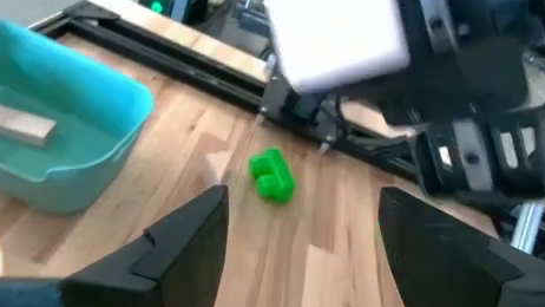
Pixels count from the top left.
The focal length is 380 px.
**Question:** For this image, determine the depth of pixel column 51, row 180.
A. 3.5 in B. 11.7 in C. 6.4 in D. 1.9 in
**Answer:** B

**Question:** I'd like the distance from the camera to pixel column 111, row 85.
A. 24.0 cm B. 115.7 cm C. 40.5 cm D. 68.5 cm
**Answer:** C

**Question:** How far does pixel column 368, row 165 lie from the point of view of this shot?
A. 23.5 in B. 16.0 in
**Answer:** A

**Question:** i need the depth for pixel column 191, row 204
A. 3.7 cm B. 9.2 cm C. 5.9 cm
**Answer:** B

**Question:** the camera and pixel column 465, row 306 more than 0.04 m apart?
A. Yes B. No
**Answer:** A

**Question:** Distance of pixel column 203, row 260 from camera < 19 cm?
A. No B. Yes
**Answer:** B

